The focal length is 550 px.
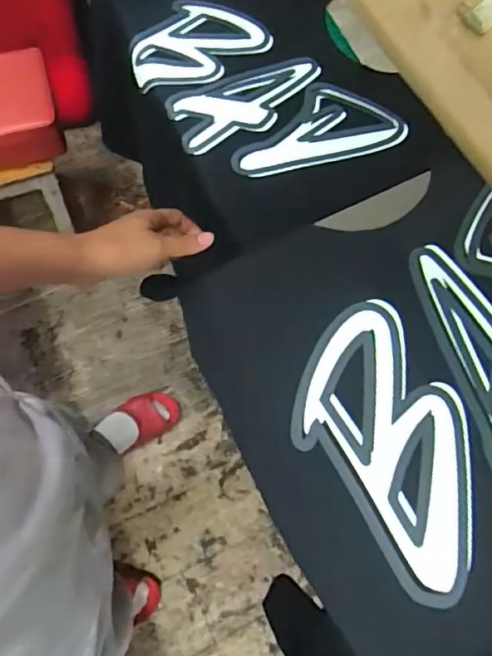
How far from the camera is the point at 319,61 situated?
779 millimetres

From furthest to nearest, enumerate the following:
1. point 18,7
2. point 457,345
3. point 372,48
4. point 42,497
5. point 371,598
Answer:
point 18,7 → point 372,48 → point 457,345 → point 371,598 → point 42,497

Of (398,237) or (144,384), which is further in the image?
(144,384)

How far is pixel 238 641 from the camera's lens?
1256 millimetres

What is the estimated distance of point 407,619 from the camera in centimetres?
47.5

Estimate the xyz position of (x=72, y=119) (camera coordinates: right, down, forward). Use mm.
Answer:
(-488, -588, 1450)

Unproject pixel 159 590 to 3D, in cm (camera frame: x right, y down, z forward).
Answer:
(-19.6, 57.0, 125.8)

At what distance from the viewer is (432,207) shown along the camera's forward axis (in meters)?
0.588

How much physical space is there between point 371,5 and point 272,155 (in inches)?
20.00

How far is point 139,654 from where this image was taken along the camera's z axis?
1218 millimetres

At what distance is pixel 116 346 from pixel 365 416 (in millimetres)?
982

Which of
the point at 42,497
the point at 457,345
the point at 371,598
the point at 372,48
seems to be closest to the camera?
the point at 42,497

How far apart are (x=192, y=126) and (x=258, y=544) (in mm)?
962

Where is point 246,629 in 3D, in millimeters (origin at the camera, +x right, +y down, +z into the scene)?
(-5, 644, 1266)

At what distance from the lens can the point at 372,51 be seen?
83.8 cm

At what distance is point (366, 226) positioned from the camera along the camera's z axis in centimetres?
58.0

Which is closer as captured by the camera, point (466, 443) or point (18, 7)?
point (466, 443)

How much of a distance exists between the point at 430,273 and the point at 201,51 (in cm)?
48.3

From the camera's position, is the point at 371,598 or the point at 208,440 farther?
the point at 208,440

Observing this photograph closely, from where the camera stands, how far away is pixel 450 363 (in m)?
0.542

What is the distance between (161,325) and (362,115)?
843 mm

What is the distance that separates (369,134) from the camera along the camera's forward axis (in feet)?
2.483

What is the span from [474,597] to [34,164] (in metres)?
0.965
